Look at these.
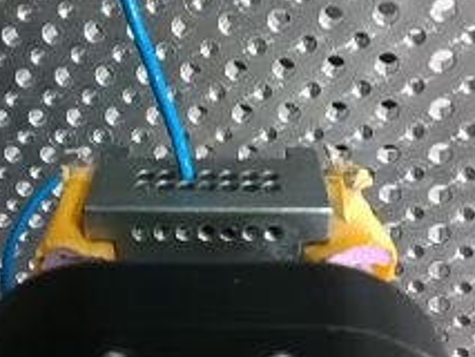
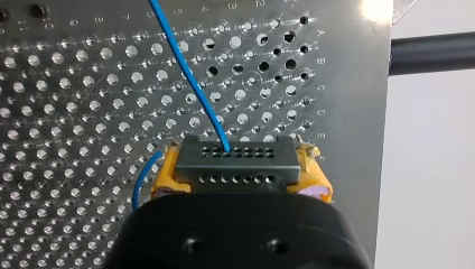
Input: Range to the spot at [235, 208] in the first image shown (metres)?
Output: About 0.117 m
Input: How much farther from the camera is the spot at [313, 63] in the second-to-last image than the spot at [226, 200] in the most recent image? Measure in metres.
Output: 0.177 m
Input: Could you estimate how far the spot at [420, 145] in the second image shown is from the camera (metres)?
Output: About 0.335 m
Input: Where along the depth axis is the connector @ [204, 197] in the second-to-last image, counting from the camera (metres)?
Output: About 0.119 m
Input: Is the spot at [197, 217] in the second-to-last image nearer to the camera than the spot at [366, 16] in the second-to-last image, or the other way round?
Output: The spot at [197, 217] in the second-to-last image
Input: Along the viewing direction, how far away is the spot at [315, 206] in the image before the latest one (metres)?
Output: About 0.117 m
